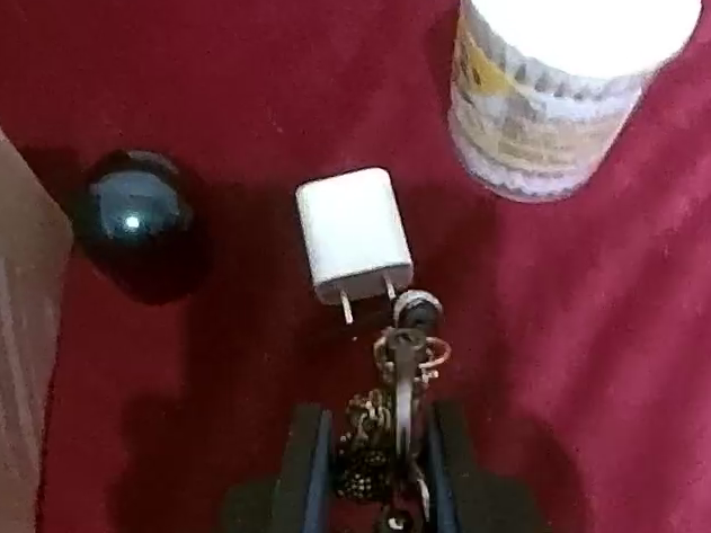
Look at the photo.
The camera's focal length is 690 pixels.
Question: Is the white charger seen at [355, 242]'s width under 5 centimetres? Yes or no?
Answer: Yes

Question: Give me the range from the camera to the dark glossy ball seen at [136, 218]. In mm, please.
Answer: 177 millimetres

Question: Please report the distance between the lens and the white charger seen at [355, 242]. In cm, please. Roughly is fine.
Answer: 19 centimetres

